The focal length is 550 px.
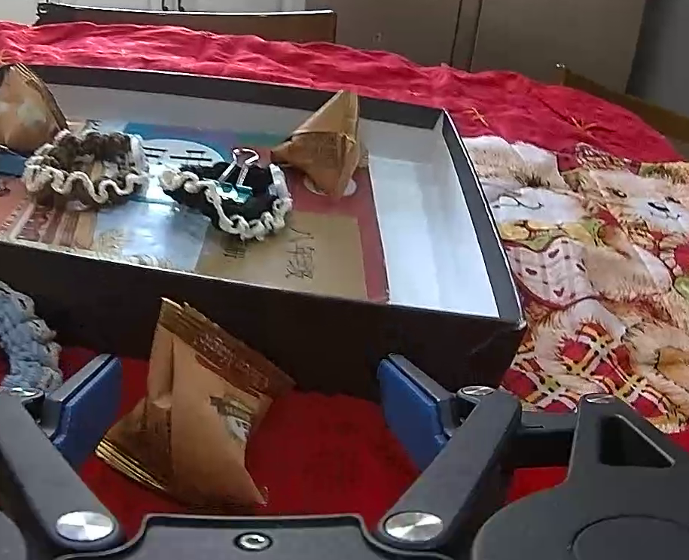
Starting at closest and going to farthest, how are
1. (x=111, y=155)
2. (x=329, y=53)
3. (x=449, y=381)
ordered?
1. (x=449, y=381)
2. (x=111, y=155)
3. (x=329, y=53)

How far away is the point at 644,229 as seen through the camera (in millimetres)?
342

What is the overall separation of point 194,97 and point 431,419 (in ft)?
1.013

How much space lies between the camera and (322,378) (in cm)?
19.1

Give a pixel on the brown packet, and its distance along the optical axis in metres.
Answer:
(199, 416), 0.142 metres

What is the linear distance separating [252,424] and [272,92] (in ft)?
0.807

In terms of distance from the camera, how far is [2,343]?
167 mm

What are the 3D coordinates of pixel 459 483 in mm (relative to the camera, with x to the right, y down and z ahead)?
(16, 27, 70)

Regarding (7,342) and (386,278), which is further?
(386,278)

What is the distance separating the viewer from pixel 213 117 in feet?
1.149

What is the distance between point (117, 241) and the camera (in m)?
0.241

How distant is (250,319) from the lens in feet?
0.583

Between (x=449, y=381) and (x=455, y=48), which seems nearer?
(x=449, y=381)

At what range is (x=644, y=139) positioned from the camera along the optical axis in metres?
0.491

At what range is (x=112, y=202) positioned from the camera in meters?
0.265

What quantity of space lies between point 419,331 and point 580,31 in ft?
4.667

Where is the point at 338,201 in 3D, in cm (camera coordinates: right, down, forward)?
(-0.3, -4.2, 30.0)

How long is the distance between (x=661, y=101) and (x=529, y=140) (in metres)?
1.155
